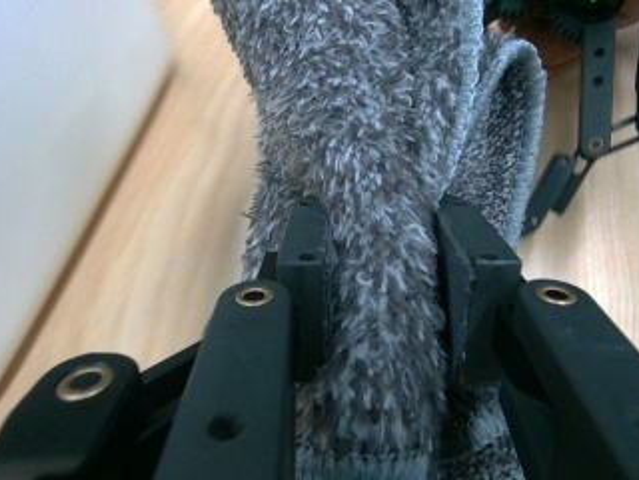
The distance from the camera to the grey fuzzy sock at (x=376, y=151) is 0.099 m.
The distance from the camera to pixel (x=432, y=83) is 0.106 m.
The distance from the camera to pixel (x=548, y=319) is 0.065 m.
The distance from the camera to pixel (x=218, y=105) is 0.261 m.
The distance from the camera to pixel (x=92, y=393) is 0.059 m.
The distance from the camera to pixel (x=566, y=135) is 0.222 m.
